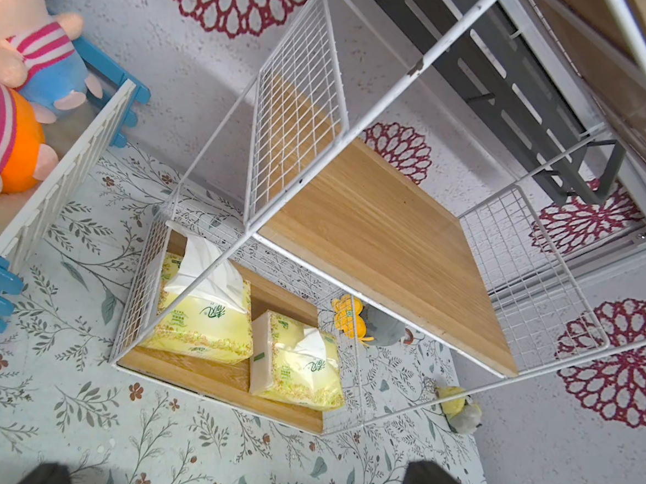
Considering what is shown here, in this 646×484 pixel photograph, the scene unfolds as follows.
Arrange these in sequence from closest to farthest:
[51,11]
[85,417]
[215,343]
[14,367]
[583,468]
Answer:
[14,367]
[85,417]
[215,343]
[51,11]
[583,468]

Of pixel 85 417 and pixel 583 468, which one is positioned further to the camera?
pixel 583 468

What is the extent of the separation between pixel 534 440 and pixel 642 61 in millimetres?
817

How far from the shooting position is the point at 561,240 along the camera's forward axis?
84.3 cm

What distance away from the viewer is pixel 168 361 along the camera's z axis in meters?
0.37

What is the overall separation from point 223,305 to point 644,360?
0.76 metres

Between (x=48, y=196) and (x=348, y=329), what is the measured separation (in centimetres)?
49.6

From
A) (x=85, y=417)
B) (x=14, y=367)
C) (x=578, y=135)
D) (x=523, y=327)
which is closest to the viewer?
(x=14, y=367)

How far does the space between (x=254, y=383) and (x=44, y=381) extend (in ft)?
0.74

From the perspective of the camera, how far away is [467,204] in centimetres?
73.8

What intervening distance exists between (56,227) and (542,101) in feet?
1.96

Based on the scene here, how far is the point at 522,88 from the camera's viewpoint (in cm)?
50.5

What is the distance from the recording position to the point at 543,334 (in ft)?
2.90

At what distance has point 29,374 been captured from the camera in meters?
0.27

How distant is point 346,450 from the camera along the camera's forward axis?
50.9cm

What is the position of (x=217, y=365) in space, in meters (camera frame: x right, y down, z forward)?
(-0.127, 0.139, 0.414)

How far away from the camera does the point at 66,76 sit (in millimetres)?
330

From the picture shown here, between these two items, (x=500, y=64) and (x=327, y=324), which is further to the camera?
(x=327, y=324)

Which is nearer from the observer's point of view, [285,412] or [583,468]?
[285,412]

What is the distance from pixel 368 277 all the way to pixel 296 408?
267 millimetres

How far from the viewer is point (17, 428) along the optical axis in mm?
250

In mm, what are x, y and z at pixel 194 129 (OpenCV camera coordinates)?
(-201, -161, 555)

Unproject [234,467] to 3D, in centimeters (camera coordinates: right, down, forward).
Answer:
(-9.7, 23.2, 37.6)
